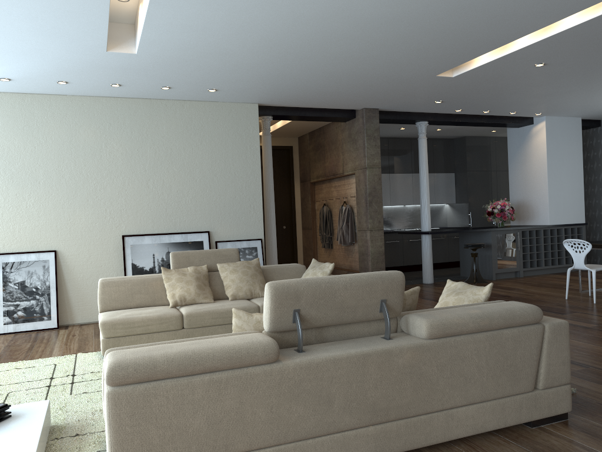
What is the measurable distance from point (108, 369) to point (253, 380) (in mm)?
620

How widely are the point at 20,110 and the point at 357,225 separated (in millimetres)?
5334

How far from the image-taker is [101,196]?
22.8 ft

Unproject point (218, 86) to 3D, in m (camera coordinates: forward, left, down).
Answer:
(6.68, 1.06, -1.79)

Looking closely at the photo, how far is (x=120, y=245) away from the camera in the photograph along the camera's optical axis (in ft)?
23.0

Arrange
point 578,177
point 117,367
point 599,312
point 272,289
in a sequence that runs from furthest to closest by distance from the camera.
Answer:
1. point 578,177
2. point 599,312
3. point 272,289
4. point 117,367

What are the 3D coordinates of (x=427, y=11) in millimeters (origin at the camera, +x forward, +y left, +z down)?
(4516, -1097, -1856)

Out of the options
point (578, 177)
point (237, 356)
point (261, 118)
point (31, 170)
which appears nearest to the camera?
point (237, 356)

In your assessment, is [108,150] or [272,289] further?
[108,150]

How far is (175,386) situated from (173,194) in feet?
17.5

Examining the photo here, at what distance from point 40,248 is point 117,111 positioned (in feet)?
6.71

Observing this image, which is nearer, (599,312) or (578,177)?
(599,312)

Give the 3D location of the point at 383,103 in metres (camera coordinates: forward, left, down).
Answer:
(8.12, -1.29, -1.91)

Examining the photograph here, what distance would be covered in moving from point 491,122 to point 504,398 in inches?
307

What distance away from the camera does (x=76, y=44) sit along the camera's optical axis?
4.95m

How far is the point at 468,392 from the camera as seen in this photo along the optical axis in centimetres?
279

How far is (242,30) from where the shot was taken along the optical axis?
15.6 ft

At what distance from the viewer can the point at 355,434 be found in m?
2.53

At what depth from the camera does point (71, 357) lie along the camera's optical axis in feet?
16.4

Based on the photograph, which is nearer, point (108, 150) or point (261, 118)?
point (108, 150)

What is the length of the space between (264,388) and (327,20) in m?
3.43

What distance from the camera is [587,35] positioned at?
5331mm

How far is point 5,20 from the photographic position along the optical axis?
4.33 meters
